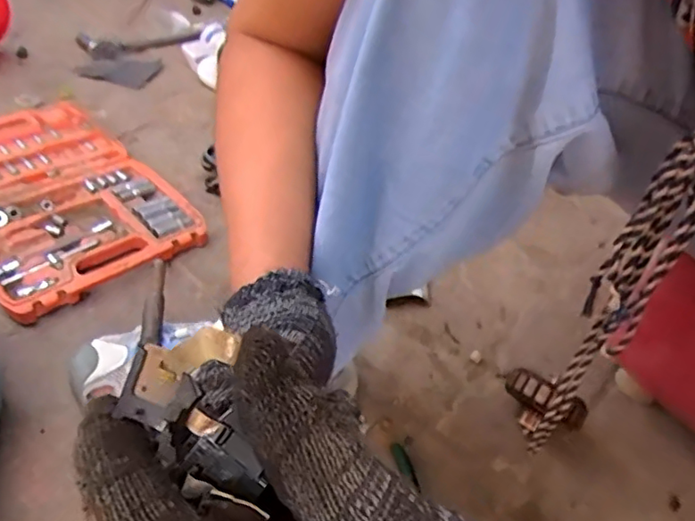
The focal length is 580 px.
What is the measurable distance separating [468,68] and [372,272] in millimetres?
148

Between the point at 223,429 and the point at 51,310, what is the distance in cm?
53.7

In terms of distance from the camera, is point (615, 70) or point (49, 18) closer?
point (615, 70)

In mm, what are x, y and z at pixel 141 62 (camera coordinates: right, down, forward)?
(-386, -370, 1073)

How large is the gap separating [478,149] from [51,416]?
0.459m

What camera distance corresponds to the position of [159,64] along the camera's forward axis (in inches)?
42.30

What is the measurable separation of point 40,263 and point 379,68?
52.6 centimetres

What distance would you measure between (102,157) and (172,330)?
37.7cm

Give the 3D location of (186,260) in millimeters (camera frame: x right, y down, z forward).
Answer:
(-200, -1, 714)

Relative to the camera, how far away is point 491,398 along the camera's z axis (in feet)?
2.038

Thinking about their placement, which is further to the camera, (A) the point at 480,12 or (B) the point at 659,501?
(B) the point at 659,501

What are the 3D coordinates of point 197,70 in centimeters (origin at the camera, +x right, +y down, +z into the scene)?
(-27.9, -35.4, 107.0)

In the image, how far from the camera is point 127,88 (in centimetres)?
99.4

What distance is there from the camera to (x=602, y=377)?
2.205 ft

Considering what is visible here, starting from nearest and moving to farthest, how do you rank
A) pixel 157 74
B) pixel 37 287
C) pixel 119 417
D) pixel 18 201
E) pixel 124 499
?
pixel 124 499 → pixel 119 417 → pixel 37 287 → pixel 18 201 → pixel 157 74

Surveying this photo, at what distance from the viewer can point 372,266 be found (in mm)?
359

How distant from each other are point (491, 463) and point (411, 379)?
11.7cm

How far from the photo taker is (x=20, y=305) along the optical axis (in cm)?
59.5

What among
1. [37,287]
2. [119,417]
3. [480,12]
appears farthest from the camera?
[37,287]

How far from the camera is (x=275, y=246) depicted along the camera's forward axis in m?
0.304

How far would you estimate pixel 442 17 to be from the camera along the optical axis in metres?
0.245

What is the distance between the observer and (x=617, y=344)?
0.285 m
